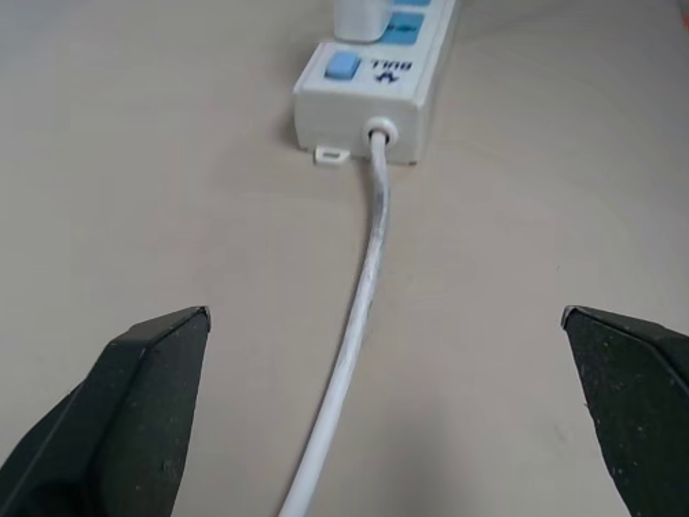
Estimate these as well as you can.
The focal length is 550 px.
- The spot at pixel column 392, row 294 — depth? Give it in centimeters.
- About 20.1cm
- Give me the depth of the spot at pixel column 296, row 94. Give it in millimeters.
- About 235mm
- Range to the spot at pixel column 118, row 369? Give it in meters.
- About 0.070m
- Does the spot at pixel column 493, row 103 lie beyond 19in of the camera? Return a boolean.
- False
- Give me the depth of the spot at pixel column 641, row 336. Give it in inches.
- About 3.1in
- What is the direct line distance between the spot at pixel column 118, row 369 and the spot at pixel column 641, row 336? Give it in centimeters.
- About 7.4cm
